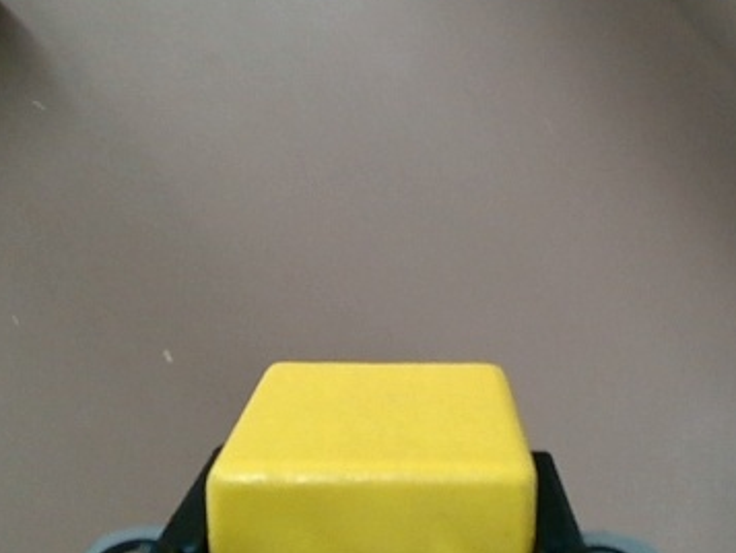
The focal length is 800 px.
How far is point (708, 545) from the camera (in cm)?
55.4
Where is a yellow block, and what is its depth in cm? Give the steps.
Position in the image: (370, 488)
Edge pixels: (211, 529), (532, 529)
Apparent span = 532 - 211 = 321 px
Real span ≈ 4.8 cm
Distance from the camera = focal length · real span / apparent span = 800 · 4.8 / 321 = 12.0 cm
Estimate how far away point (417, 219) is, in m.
0.541
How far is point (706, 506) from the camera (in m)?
0.554
